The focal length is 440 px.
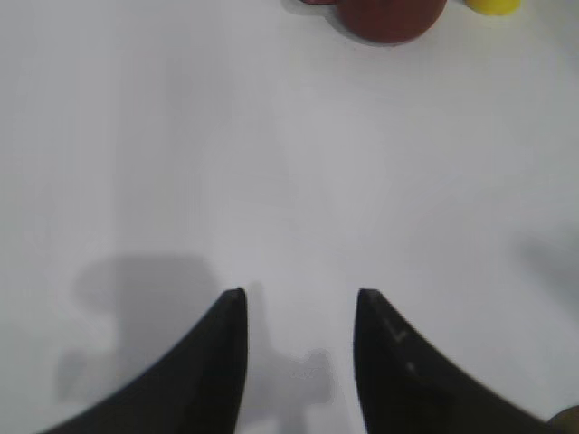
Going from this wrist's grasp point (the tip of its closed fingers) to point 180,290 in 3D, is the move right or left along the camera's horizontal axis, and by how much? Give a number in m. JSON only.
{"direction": "left", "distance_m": 0.070}

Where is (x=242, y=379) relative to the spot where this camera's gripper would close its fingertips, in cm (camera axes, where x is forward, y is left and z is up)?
(-0.9, 1.5, -0.9)

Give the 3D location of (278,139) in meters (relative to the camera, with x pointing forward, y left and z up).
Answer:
(0.325, 0.008, 0.046)

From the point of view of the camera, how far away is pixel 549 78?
13.42 inches

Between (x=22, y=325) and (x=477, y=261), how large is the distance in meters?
0.279

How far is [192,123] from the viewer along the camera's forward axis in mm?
335

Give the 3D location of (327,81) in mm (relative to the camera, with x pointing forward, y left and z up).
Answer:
(348, -30, 94)

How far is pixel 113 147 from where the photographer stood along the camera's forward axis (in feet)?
1.072

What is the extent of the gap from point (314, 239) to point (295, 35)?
0.600 feet

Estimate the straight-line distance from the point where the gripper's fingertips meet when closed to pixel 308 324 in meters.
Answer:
0.149

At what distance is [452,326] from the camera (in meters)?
0.260

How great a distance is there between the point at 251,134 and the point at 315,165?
55mm

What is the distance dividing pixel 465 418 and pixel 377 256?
219 millimetres

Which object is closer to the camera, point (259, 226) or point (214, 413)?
point (214, 413)

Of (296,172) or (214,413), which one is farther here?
(296,172)

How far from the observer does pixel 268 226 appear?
0.963ft

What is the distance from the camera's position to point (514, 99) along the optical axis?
0.333m

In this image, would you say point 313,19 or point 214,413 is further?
point 313,19

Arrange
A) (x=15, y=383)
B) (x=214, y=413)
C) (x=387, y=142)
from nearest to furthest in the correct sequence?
1. (x=214, y=413)
2. (x=15, y=383)
3. (x=387, y=142)

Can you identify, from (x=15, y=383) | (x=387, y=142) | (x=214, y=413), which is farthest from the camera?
(x=387, y=142)

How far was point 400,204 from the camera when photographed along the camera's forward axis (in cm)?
29.7

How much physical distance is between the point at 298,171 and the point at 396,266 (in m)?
0.093

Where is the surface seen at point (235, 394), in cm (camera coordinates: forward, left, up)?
(10.3, 1.2, -4.4)

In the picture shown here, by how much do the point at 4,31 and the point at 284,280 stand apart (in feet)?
1.078

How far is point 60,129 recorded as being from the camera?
1.100 ft

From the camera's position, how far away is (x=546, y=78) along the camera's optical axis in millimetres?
341

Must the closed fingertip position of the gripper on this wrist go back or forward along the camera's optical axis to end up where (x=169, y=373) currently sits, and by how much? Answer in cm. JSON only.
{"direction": "back", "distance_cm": 4.2}
